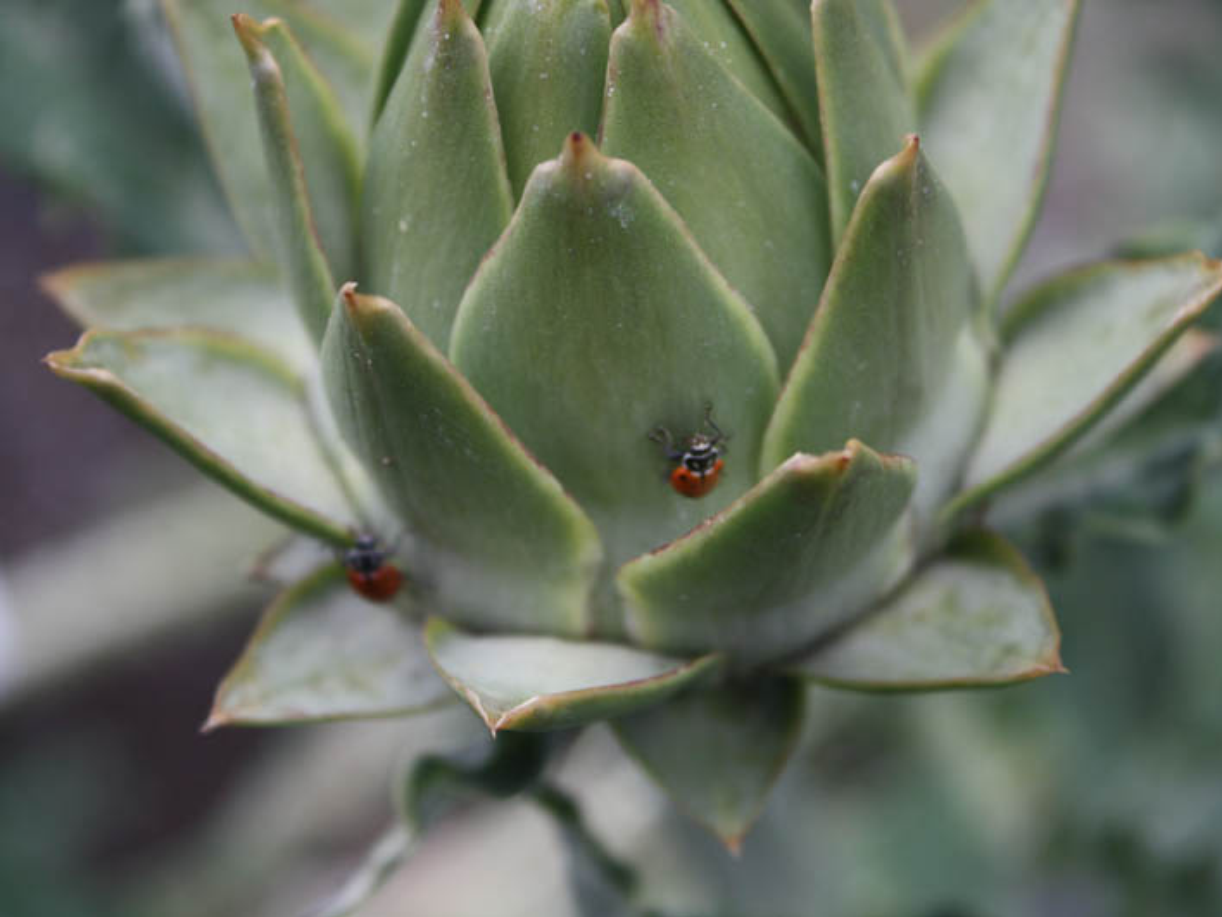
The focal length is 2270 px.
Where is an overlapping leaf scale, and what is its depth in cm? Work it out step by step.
Position in the image: (613, 346)
Endpoints: (541, 166), (686, 529)
Apparent span = √((686 - 541)² + (529 - 166)²) = 391 px
Physical span ≈ 3.1 cm
Depth = focal length × physical span / apparent span = 2270 × 3.1 / 391 = 18.0 cm
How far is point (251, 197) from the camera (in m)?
0.211
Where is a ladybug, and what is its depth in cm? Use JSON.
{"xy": [694, 458], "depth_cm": 18.2}
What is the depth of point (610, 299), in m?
0.179
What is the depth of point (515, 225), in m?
0.177
